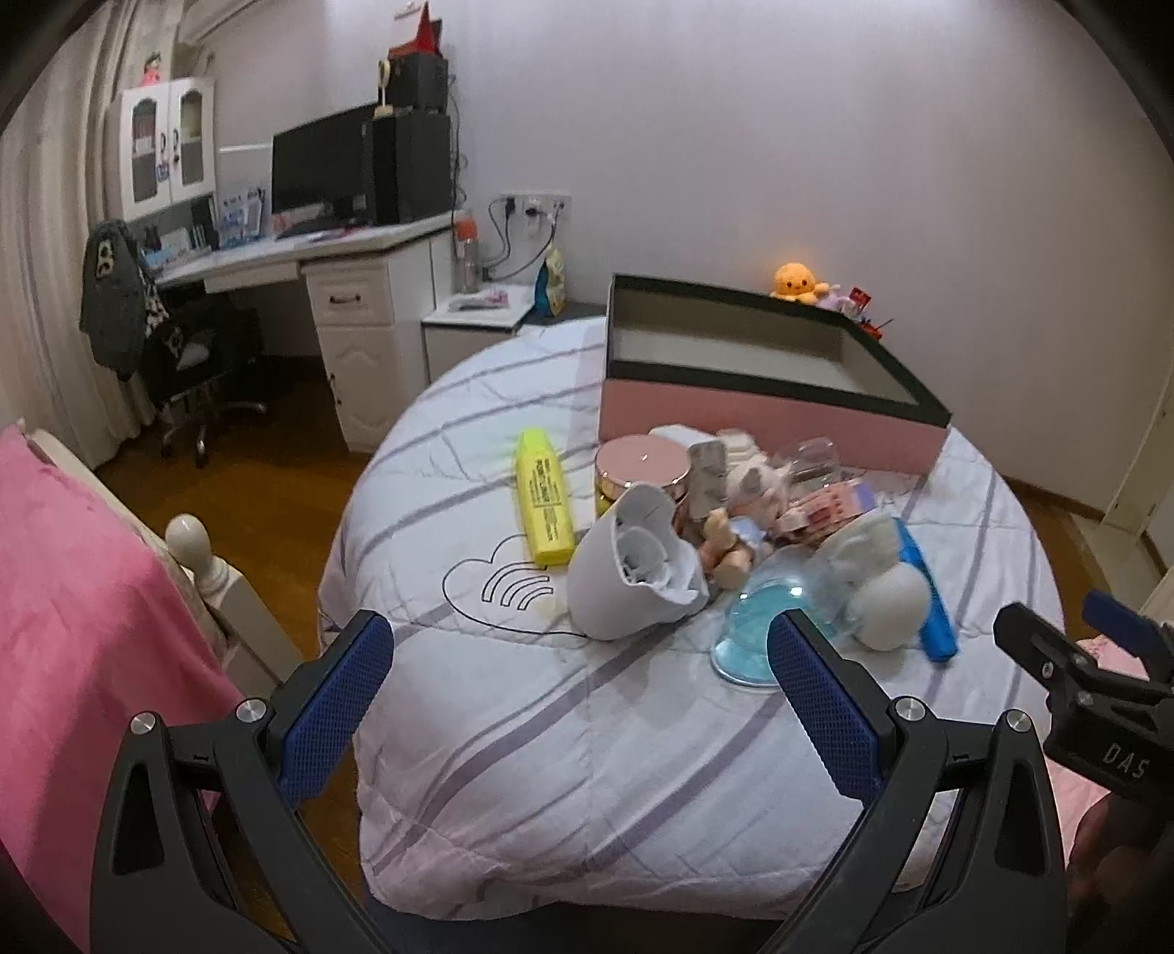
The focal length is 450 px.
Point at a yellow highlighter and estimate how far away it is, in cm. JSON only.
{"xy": [545, 497], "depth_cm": 23.7}
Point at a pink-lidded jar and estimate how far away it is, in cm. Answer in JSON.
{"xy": [643, 461], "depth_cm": 20.8}
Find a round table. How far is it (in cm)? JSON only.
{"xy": [588, 771], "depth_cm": 14.0}
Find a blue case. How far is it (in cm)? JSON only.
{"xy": [938, 632], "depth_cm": 17.1}
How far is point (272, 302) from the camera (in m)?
1.705
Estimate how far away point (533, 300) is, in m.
1.380
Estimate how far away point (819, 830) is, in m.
0.113
